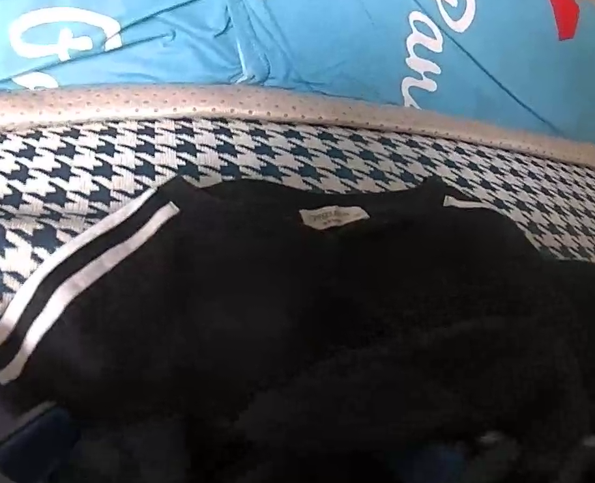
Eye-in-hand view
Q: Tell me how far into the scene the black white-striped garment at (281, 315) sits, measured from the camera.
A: Close to 213 millimeters.
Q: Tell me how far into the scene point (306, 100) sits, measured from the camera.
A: Close to 357 millimeters.
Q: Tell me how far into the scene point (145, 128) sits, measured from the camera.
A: Close to 306 millimeters.
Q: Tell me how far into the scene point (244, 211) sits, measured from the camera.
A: Close to 233 millimeters.
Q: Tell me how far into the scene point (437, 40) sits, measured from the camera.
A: Close to 386 millimeters.
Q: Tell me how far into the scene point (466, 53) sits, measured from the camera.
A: Close to 403 millimeters.
